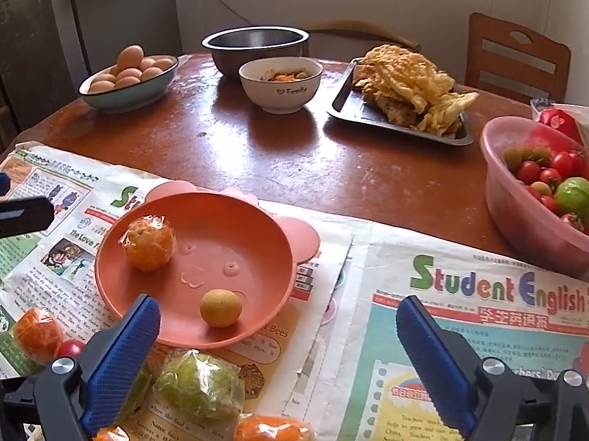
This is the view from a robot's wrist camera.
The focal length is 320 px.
In a mirrored copy of the camera image, which side of the red tomato at (529,170) would the yellow fruit at (221,307) appear on: left or right?
(A) right (B) left
Answer:
A
If this image were rotated 180 degrees, on which side of the red tomato at (529,170) would the yellow fruit at (221,307) be, left or right?
(A) left (B) right
Answer:
B
When handing tools across in bottom-to-top image order, which of the red tomato at (529,170) or the yellow fruit at (221,307) passes over last?
(A) the red tomato (B) the yellow fruit
Answer:
A
If each had a box made to fit it snugly and you swapped their boxes, which would not fit in its new box, the yellow fruit at (221,307) or the orange plate at (230,245)?
(A) the orange plate (B) the yellow fruit
Answer:
A
If a slot were cut just big enough for the yellow fruit at (221,307) to pass through lying flat, could the orange plate at (230,245) also pass through it?
(A) yes (B) no
Answer:
B
On which side should I place a label so it sits over the pink tomato basin at (541,238), left or right?
(A) left (B) right
Answer:
B
